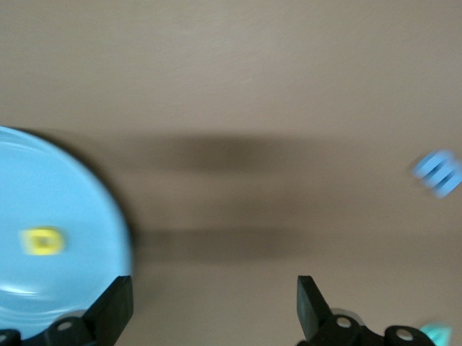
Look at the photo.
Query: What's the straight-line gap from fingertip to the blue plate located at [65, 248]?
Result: 0.151 m.
